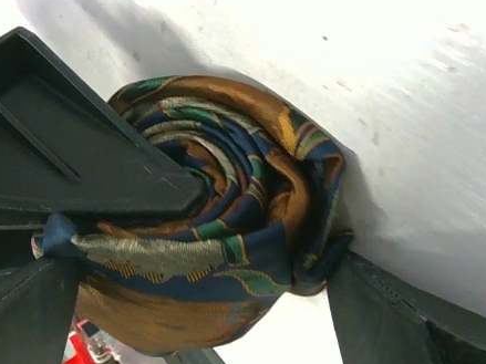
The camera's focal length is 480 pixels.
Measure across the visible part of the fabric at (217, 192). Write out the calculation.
Real size: about 9.1 cm
Opposite edges: (132, 346), (272, 94)
Size in the image = sqrt((272 - 132)^2 + (346 - 94)^2) = 288 px
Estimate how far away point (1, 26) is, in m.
0.378
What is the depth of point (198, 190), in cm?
13.7
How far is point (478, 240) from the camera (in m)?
0.104
